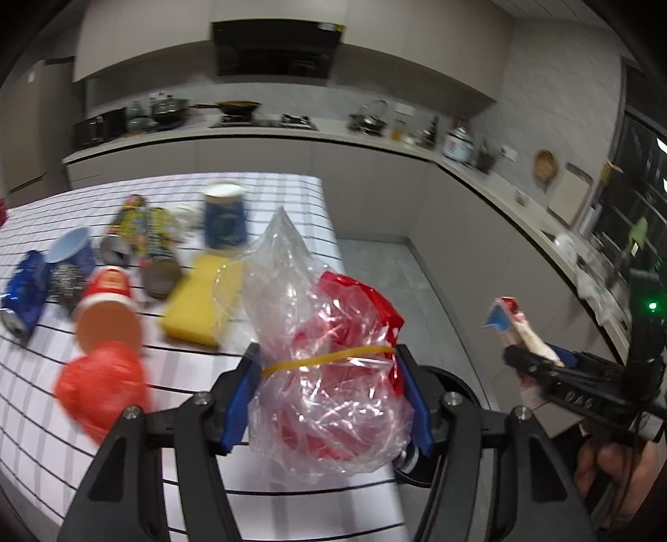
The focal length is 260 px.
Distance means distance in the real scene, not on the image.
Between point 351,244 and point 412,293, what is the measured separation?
0.617 meters

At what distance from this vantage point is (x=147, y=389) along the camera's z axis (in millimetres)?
129

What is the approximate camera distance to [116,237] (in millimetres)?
224

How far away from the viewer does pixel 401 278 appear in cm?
174.2

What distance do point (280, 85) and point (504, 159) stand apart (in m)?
1.838

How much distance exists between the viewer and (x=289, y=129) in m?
1.374

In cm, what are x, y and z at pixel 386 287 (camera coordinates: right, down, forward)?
(39.8, 1.2, 164.8)

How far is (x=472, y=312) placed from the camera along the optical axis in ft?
4.174

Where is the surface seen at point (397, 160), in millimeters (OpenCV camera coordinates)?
(493, -853, 1547)

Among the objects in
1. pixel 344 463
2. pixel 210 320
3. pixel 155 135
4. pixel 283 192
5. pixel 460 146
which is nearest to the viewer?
pixel 344 463

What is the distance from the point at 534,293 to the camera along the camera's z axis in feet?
2.748

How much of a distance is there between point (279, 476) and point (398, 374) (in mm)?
121

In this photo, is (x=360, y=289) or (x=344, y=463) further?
(x=360, y=289)

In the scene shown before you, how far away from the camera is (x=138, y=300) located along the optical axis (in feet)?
0.730

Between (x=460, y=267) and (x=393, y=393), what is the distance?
5.005ft

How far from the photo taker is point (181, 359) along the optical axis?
18.9 centimetres

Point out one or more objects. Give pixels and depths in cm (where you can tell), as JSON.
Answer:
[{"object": "yellow sponge", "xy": [200, 300], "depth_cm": 21.1}, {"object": "blue patterned cup", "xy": [223, 221], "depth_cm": 25.9}, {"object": "black round trash bin", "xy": [455, 384], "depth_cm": 43.6}, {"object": "clear plastic bag", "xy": [325, 350]}, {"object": "white tiled counter", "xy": [66, 455]}]

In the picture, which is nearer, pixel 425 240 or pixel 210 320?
pixel 210 320
